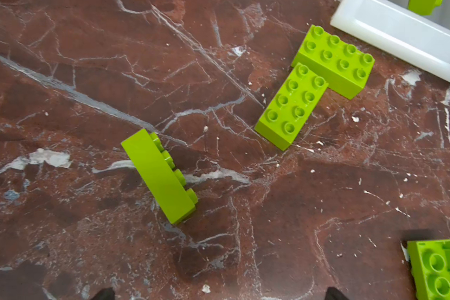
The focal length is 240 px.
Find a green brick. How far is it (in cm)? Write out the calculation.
Pixel: (143, 146)
Endpoints: (135, 133), (187, 215)
Apparent size = √((187 - 135)² + (215 - 133)²) = 97 px
True size ≈ 6.5 cm
Depth = focal length · true size / apparent size = 240 · 6.5 / 97 = 16.1 cm
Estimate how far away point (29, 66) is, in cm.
20.5
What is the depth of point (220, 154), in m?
0.201
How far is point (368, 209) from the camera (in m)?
0.201
